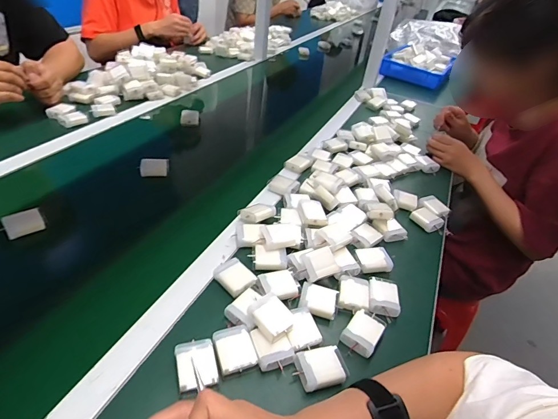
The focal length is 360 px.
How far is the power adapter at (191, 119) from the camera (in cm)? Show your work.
Opposite edges: (180, 118), (199, 118)
True size ≈ 4.9 cm
Size in pixels = 199 - 180 = 19 px
Depth = focal length * true size / size in pixels = 360 * 4.9 / 19 = 92.8 cm
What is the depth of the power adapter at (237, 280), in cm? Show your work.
Opposite edges: (221, 263), (246, 289)
True size ≈ 5.0 cm
Size in pixels = sqrt((246 - 221)^2 + (289 - 263)^2) = 36 px
Depth = focal length * true size / size in pixels = 360 * 5.0 / 36 = 50.0 cm
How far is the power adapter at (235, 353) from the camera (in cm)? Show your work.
Opposite edges: (228, 327), (240, 372)
True size ≈ 5.3 cm
Size in pixels = sqrt((240 - 228)^2 + (372 - 327)^2) = 47 px
Depth = focal length * true size / size in pixels = 360 * 5.3 / 47 = 40.6 cm
